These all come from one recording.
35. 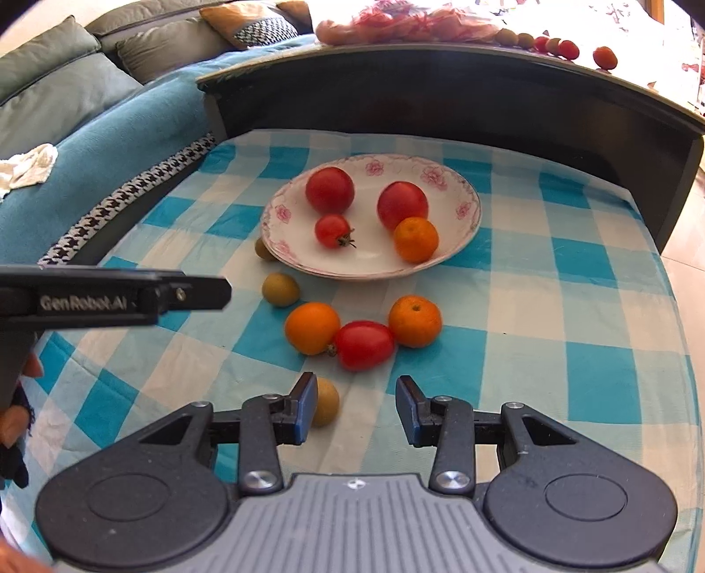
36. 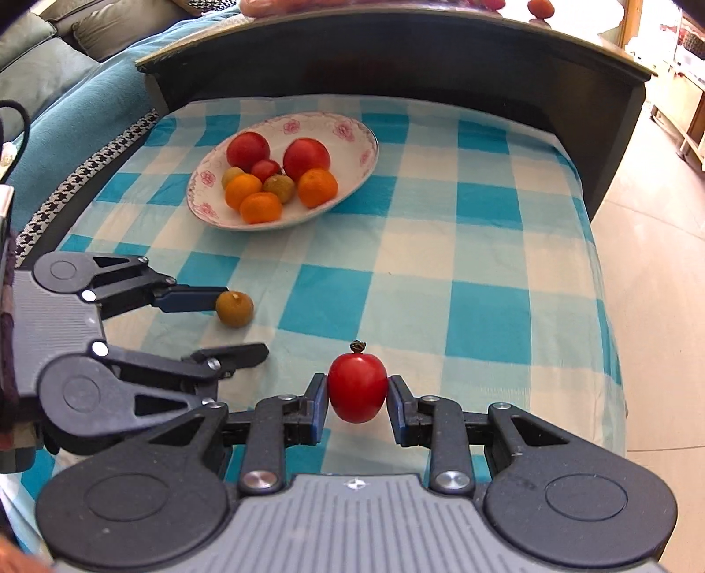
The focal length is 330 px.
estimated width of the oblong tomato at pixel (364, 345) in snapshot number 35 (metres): 0.035
